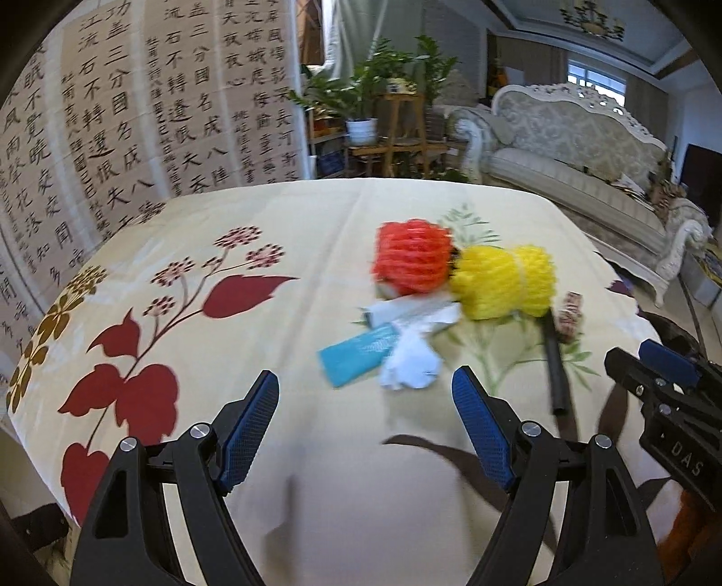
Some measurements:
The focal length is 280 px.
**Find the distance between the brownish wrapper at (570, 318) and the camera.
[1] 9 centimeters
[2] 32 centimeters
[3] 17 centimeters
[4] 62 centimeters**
3

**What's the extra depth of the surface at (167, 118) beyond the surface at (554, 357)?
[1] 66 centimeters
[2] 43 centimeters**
2

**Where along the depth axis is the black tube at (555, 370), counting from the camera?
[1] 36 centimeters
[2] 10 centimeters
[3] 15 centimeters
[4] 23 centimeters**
3

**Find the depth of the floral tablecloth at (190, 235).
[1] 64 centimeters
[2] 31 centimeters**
2

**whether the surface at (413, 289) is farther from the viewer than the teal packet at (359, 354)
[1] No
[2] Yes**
2

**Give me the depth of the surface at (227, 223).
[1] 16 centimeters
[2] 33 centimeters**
2

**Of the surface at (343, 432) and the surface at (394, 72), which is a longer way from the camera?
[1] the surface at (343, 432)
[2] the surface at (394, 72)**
2

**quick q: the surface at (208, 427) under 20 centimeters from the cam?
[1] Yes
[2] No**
1

